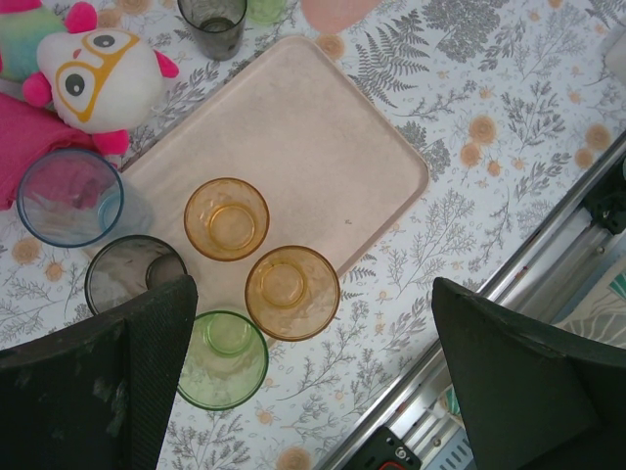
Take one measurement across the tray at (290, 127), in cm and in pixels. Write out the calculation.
Physical span ~ 30.9 cm
Opposite edges: (186, 263), (370, 105)
Span in the image = sqrt((370 - 186)**2 + (263 - 105)**2) = 243 px
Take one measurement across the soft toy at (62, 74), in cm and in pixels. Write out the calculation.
Physical span ~ 10.2 cm
Opposite edges: (42, 105), (96, 26)
Span in the image = sqrt((96 - 42)**2 + (105 - 26)**2) = 96 px
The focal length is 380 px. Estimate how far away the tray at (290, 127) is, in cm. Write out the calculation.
Distance = focal length * physical span / span in the image = 380 * 30.9 / 243 = 48.3 cm
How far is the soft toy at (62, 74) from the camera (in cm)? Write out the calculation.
Distance = focal length * physical span / span in the image = 380 * 10.2 / 96 = 40.4 cm
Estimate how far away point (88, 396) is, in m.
0.08
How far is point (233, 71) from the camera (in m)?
0.48
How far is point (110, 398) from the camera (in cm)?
8.8
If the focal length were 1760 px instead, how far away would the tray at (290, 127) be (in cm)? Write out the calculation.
Distance = focal length * physical span / span in the image = 1760 * 30.9 / 243 = 223.8 cm
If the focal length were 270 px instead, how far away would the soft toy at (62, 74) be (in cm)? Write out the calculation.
Distance = focal length * physical span / span in the image = 270 * 10.2 / 96 = 28.7 cm
